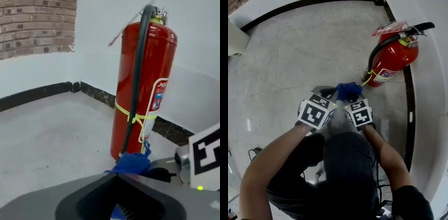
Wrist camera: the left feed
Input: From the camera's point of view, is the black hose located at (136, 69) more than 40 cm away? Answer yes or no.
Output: no
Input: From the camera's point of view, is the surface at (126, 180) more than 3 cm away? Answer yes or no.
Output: yes
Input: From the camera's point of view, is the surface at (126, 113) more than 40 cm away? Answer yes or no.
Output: no
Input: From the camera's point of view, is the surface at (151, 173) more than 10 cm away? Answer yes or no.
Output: yes
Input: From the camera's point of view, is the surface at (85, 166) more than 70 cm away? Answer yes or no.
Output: no
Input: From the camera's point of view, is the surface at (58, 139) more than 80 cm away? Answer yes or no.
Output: no
